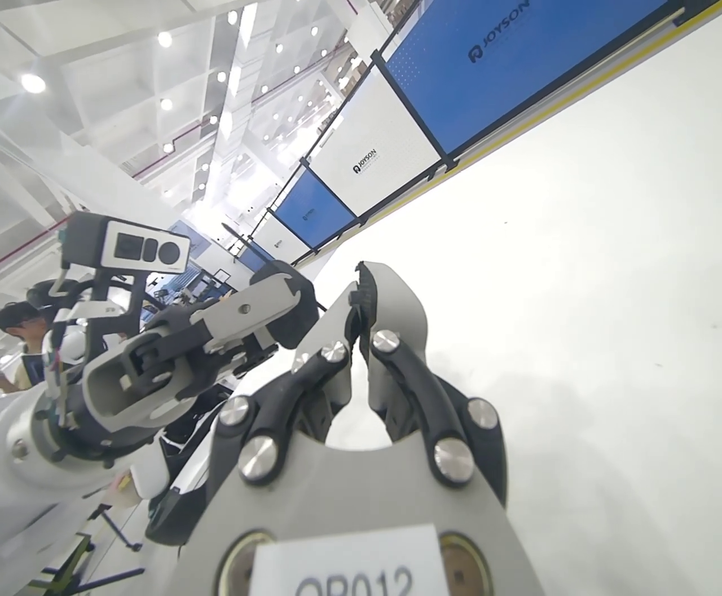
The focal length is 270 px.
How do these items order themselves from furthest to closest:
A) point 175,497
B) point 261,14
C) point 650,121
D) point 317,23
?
point 317,23 → point 261,14 → point 175,497 → point 650,121

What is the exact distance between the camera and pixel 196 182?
6175mm

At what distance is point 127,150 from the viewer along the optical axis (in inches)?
205.88

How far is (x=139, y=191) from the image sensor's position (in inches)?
183.97

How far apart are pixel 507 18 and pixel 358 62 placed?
678.7 centimetres

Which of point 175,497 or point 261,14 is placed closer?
point 175,497

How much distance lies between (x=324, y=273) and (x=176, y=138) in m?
7.62

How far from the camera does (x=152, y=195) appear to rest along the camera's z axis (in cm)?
478.9

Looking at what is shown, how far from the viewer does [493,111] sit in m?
1.92

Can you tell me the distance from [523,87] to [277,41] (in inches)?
265.44

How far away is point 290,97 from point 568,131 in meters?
7.88

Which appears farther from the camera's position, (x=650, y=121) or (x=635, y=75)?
(x=635, y=75)

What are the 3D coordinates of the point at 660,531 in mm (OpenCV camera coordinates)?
(112, 94, 95)

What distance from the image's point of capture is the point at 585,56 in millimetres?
1536

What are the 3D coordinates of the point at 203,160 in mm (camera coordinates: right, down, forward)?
(-4014, -3107, 6242)

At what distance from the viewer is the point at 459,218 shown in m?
0.36

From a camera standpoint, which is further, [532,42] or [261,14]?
[261,14]

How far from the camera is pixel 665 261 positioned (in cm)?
15.3

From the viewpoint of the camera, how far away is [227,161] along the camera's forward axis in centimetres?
615.3

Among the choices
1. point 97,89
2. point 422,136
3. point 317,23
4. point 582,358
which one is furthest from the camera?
point 317,23

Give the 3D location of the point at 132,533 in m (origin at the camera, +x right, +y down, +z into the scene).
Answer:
(-2.106, 2.225, 2.229)

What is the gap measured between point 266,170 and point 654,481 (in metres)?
7.19

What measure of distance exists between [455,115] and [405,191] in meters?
0.82
